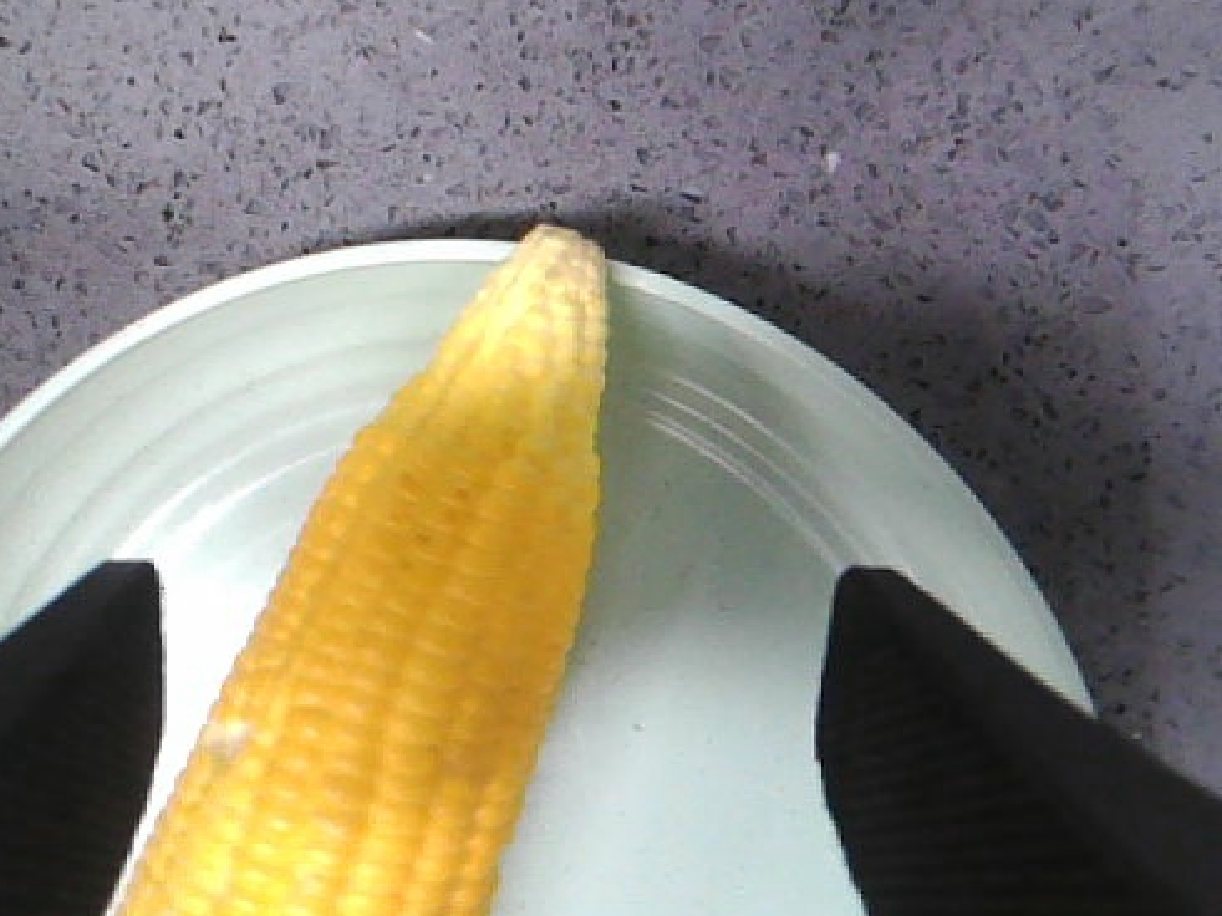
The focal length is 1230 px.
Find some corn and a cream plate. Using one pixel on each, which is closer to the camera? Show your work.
Corn: pixel (332, 835), depth ≈ 14.6 cm
Cream plate: pixel (673, 857), depth ≈ 20.0 cm
Depths: 14.6 < 20.0
Closer: corn
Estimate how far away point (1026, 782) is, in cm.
8.2
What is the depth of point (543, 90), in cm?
21.2
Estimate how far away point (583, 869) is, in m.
0.20
